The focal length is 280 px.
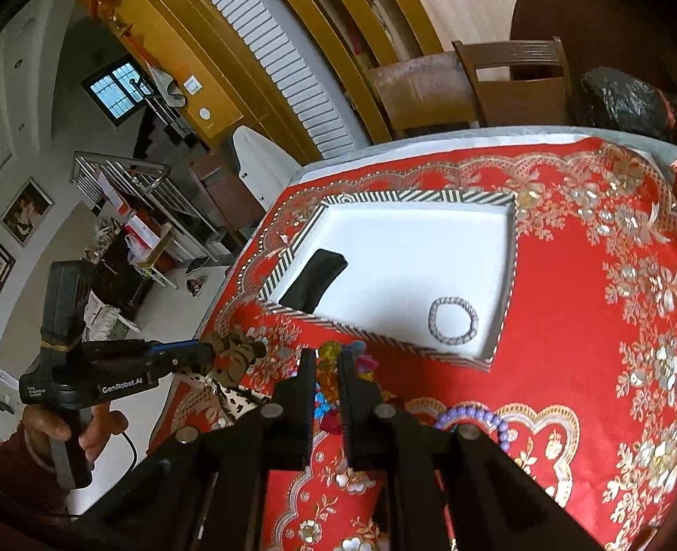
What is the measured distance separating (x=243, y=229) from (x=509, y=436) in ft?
4.41

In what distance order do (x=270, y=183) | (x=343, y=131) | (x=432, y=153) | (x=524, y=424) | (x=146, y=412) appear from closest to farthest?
(x=524, y=424) < (x=432, y=153) < (x=270, y=183) < (x=343, y=131) < (x=146, y=412)

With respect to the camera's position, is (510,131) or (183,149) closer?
(510,131)

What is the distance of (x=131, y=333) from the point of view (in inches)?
97.68

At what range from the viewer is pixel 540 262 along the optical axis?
0.26 meters

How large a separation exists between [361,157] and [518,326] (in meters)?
0.52

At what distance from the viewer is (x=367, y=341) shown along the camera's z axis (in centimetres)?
31.0

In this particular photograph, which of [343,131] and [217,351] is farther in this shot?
[343,131]

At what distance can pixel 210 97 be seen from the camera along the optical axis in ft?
3.12

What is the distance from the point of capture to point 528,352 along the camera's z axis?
0.21 m

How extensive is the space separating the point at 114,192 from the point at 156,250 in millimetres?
1032

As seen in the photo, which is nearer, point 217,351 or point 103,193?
point 217,351

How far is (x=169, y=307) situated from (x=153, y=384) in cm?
265.1

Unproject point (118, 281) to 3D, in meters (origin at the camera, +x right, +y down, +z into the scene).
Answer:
(-2.663, 0.042, 2.526)

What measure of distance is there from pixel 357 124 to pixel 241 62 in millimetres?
619

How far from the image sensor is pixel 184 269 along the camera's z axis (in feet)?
8.73

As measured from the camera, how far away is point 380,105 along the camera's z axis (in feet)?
3.10

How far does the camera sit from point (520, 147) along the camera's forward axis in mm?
393

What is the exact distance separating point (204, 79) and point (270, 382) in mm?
1250

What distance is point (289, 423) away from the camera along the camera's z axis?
7.4 centimetres

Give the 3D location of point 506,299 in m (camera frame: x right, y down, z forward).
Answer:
(0.168, 0.022, 0.234)

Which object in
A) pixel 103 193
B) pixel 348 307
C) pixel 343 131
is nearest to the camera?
pixel 348 307

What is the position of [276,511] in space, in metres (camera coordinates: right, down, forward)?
(-0.064, 0.260, 0.213)
